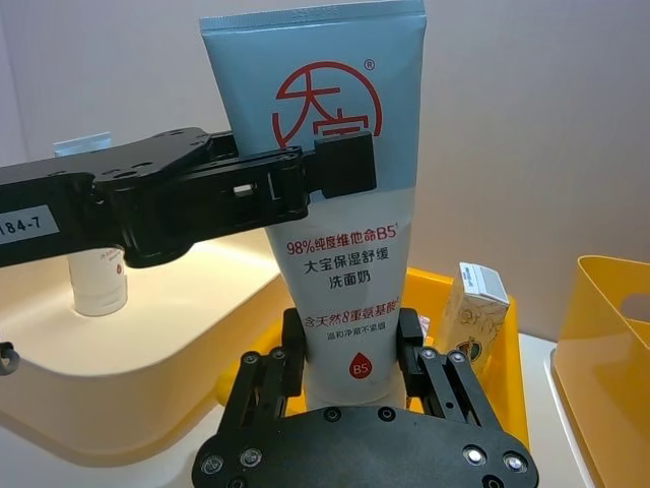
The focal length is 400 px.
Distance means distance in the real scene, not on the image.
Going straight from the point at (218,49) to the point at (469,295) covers 25.7 cm.
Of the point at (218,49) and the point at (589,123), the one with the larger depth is the point at (589,123).
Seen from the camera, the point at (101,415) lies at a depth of 24.0 cm.
